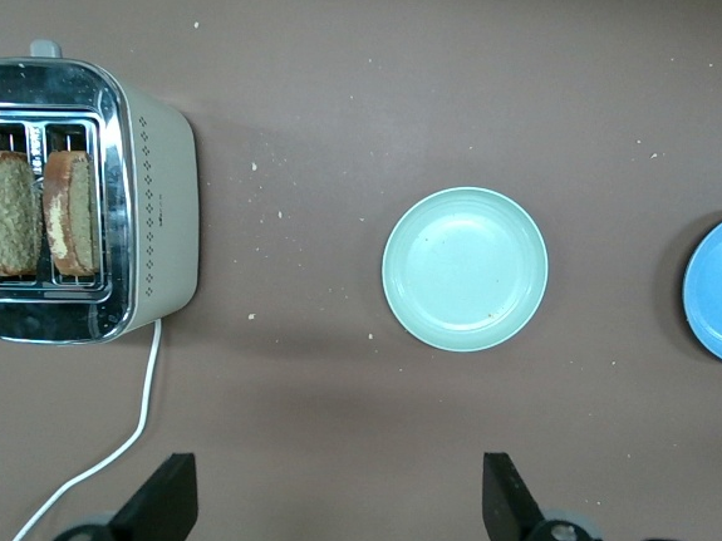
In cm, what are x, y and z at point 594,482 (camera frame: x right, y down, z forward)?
(30.8, 28.0, 62.6)

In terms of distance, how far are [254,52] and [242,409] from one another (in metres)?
0.44

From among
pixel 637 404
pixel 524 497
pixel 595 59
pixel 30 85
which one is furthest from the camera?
pixel 637 404

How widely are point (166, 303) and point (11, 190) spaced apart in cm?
16.9

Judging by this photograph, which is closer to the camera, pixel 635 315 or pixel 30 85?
pixel 30 85

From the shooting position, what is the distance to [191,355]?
2.041 feet

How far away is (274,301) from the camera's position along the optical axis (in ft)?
2.01

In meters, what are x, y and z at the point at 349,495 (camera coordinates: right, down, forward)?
(-0.015, 0.298, 0.637)

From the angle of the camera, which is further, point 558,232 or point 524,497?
point 558,232

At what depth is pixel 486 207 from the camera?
582 millimetres

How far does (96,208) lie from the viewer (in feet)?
1.38

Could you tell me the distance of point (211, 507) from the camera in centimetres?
64.4

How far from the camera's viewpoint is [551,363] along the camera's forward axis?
24.05 inches

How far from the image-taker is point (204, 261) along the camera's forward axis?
0.61m

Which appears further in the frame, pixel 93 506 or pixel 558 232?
pixel 93 506

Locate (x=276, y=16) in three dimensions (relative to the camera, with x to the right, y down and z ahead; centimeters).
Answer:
(-9.9, -29.8, 57.6)

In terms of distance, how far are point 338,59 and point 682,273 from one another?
49.8cm

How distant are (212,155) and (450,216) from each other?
11.69 inches

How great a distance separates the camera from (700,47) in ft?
1.86

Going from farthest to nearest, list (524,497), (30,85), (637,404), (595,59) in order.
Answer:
(637,404), (595,59), (30,85), (524,497)

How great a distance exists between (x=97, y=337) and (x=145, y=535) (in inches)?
14.64

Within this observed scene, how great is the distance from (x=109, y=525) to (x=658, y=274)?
648mm

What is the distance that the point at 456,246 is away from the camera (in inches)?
23.28
